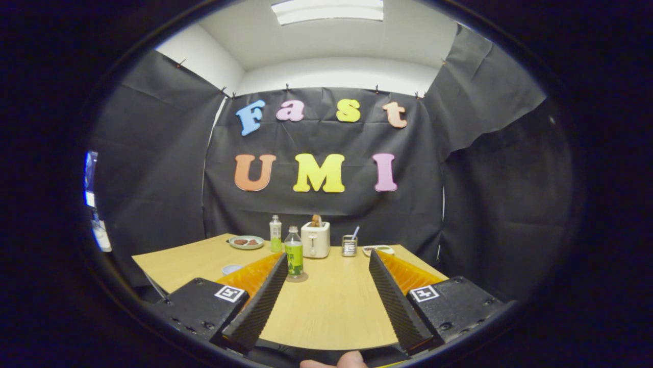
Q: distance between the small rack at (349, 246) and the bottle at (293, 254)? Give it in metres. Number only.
0.354
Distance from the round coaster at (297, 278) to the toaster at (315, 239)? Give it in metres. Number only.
0.250
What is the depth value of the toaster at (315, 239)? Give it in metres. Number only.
0.699
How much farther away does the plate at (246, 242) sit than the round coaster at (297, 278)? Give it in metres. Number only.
0.300
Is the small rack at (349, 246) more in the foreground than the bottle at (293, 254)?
no
